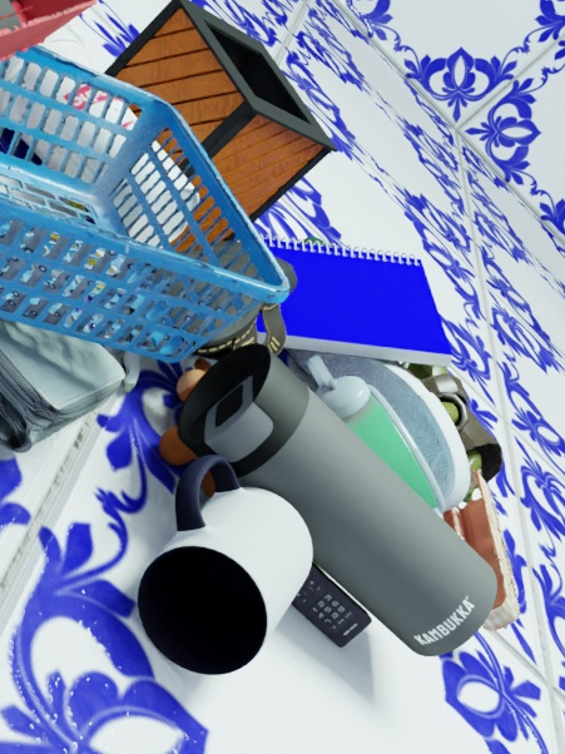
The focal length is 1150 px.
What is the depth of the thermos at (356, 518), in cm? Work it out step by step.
Edges: (204, 375), (481, 626)
Real size parallel to the image plane ≈ 25.2 cm
Apparent size = √((481 − 204)² + (626 − 375)²) = 374 px
Depth = focal length × real size / apparent size = 1150 × 25.2 / 374 = 77.5 cm
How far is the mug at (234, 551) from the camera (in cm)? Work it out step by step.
Edges: (270, 491), (162, 655)
Real size parallel to the image plane ≈ 11.7 cm
Apparent size = √((270 − 162)² + (655 − 491)²) = 196 px
Depth = focal length × real size / apparent size = 1150 × 11.7 / 196 = 68.6 cm
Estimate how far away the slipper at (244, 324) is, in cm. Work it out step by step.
Edges: (236, 241), (200, 357)
Real size parallel to the image plane ≈ 9.9 cm
Apparent size = √((236 − 200)² + (357 − 241)²) = 121 px
Depth = focal length × real size / apparent size = 1150 × 9.9 / 121 = 94.1 cm
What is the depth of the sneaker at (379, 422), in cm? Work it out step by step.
Edges: (297, 351), (456, 507)
Real size parallel to the image plane ≈ 20.5 cm
Apparent size = √((456 − 297)² + (507 − 351)²) = 223 px
Depth = focal length × real size / apparent size = 1150 × 20.5 / 223 = 105.7 cm
